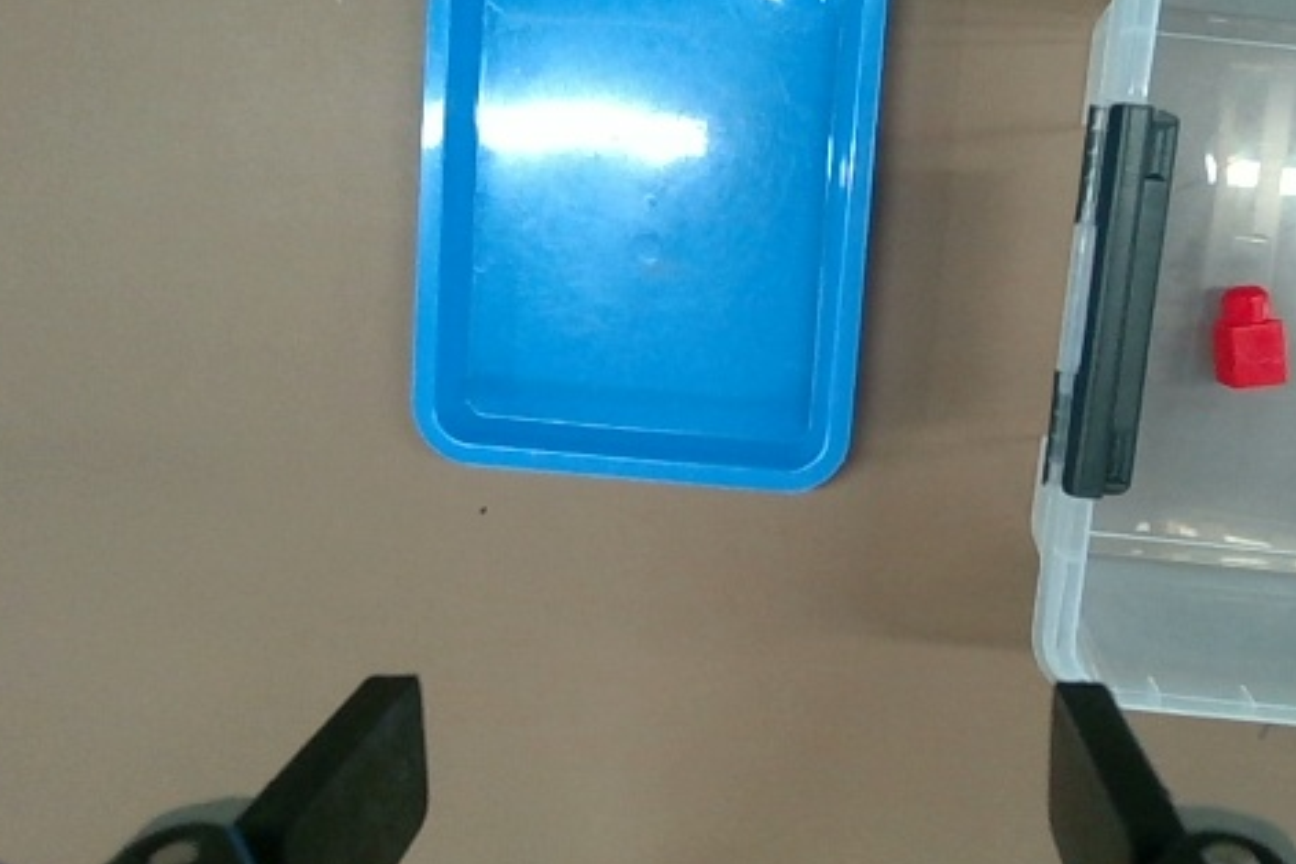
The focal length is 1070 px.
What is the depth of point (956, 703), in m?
0.685
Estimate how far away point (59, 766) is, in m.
0.705
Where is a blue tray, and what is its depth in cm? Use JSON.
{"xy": [656, 196], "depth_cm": 65.0}
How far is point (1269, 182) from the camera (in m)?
0.640
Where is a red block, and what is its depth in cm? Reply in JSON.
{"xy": [1247, 339], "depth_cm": 61.2}
